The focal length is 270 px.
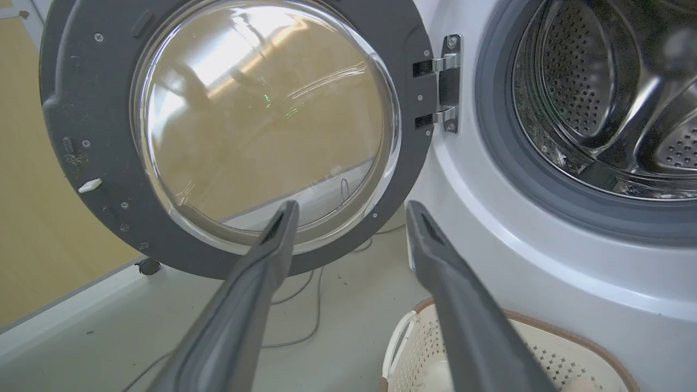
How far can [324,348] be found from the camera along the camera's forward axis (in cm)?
59.1

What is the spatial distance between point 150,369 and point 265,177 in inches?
24.08

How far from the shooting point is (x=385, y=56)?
336 millimetres

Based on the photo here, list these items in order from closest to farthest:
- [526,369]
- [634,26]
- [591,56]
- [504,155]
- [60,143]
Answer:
[526,369] < [60,143] < [504,155] < [634,26] < [591,56]

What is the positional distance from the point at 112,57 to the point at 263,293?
313 mm

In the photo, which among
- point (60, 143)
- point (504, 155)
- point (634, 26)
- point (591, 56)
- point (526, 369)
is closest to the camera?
point (526, 369)

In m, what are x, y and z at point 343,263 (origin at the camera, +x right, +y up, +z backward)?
(-0.011, -0.209, -0.810)

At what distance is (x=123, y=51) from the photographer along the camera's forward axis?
0.250 meters

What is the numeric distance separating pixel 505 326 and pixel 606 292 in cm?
41.5

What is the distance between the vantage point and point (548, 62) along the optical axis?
0.617 m

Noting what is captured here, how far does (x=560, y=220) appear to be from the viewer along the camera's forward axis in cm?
36.0

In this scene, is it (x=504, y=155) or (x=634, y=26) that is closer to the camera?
(x=504, y=155)

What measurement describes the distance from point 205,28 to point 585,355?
0.642m

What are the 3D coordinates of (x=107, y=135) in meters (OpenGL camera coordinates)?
(-0.254, 0.063, -0.273)

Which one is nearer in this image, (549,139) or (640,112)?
(640,112)

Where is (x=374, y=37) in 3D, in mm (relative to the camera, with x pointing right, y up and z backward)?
(33, 192, -322)

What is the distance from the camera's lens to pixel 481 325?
0.062 metres

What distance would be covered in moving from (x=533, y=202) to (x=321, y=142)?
31.7 centimetres

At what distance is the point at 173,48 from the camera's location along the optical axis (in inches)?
10.33

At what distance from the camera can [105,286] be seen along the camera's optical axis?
2.824ft

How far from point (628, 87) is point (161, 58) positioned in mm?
799

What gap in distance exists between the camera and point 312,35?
0.289 meters

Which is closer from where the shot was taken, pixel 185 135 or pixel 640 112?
pixel 185 135
